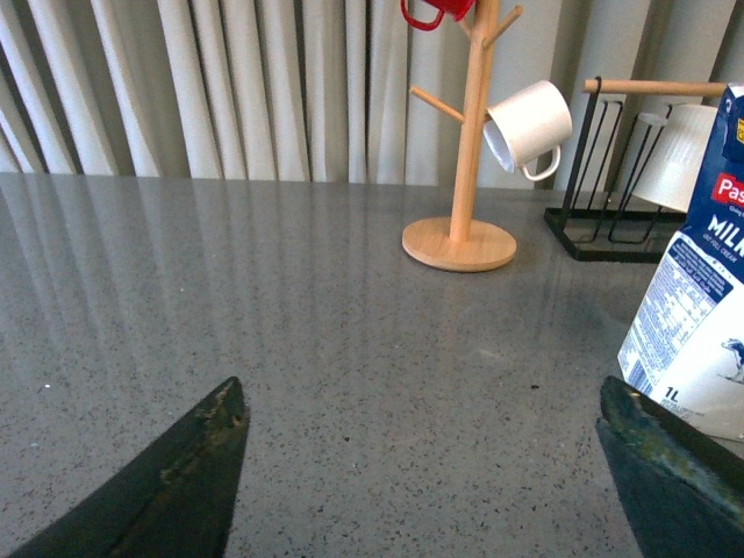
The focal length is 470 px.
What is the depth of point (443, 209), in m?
0.648
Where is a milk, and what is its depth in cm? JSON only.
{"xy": [698, 292], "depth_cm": 26.7}
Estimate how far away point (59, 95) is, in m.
0.678
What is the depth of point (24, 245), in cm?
50.1
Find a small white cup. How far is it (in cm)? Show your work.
Location: (529, 127)
Edge pixels: (493, 154), (569, 115)
Apparent size = √((569 - 493)² + (154 - 115)²) = 85 px
Actual size ≈ 8.4 cm
Distance = focal length · actual size / apparent size = 470 · 8.4 / 85 = 46.4 cm
